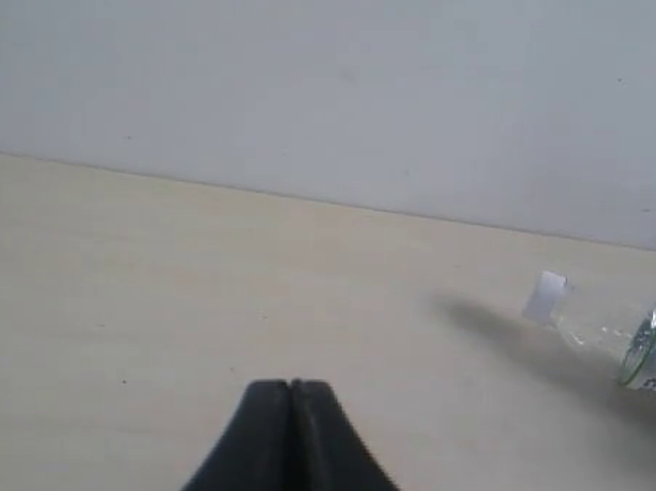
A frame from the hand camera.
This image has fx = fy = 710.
estimated depth of the spot at pixel (x=464, y=490) (centimeters):
43.3
depth to the spot at pixel (x=594, y=233) (centimeters):
73.0
camera proximity the spot at pixel (x=189, y=45) vs the spot at pixel (x=431, y=467):
spot at pixel (x=431, y=467)
the spot at pixel (x=573, y=147) depth (from camera) (centimeters):
66.3
